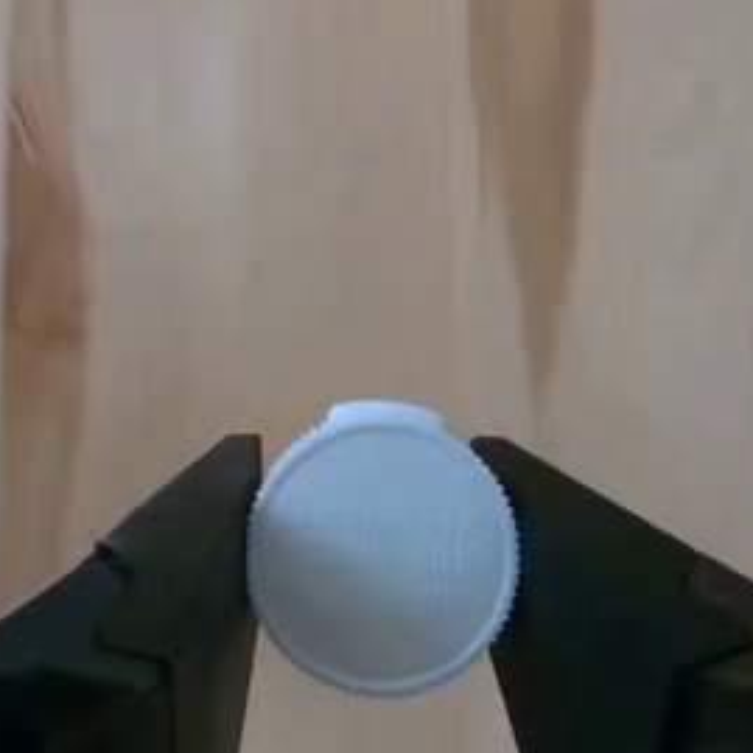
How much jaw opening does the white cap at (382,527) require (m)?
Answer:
0.025
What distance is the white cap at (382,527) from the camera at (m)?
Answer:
0.085
